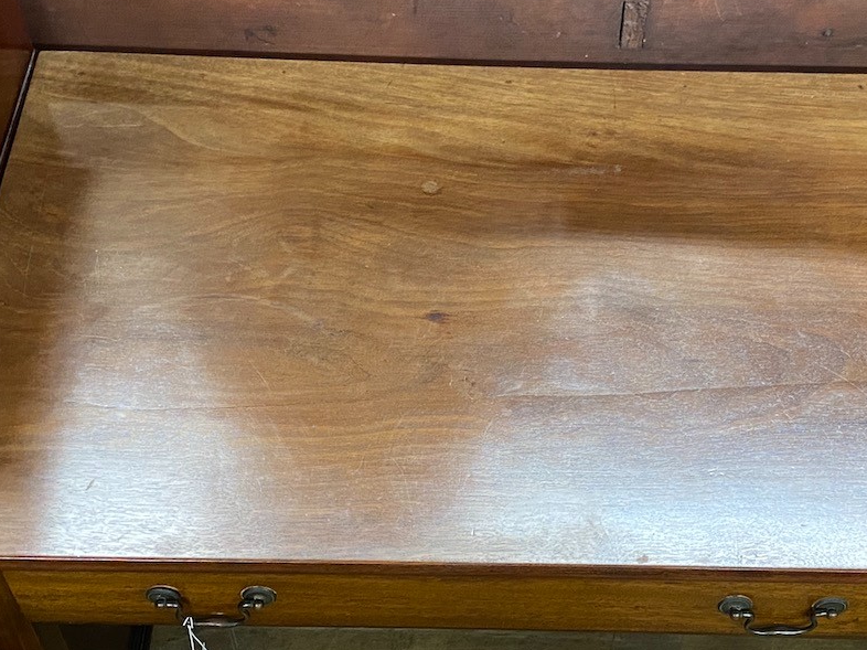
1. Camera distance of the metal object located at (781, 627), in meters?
1.316 m.
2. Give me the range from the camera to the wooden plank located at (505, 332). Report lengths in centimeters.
135.5 cm.
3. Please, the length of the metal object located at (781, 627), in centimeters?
9.2 cm.
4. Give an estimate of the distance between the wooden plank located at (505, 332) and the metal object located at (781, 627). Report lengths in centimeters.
30.9 cm.
